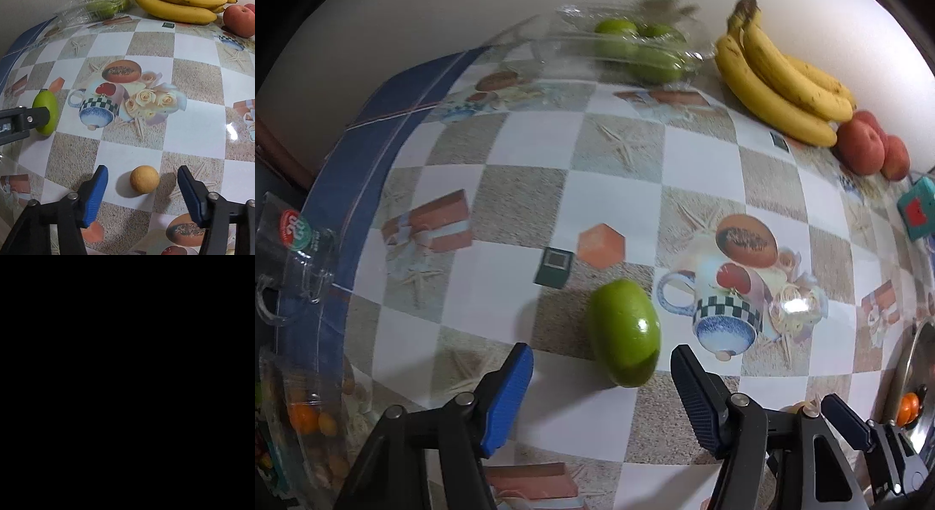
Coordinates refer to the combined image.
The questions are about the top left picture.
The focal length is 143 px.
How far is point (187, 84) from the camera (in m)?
0.156
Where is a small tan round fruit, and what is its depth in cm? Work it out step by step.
Position in the image: (144, 179)
Edge pixels: (131, 186), (158, 172)
Span in the image = √((158 − 131)² + (186 − 172)²) = 30 px
Physical span ≈ 2.5 cm
Distance = focal length × physical span ÷ span in the image = 143 × 2.5 ÷ 30 = 11.9 cm
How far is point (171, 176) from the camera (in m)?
0.128
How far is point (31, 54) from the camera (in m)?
0.221
